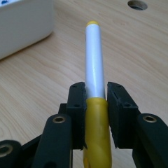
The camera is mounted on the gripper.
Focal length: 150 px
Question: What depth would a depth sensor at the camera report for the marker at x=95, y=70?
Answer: 13.0 cm.

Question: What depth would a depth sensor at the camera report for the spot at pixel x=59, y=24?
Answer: 31.1 cm.

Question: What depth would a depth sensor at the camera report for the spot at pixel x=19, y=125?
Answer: 19.2 cm.

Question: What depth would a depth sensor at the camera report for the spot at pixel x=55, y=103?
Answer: 21.2 cm.

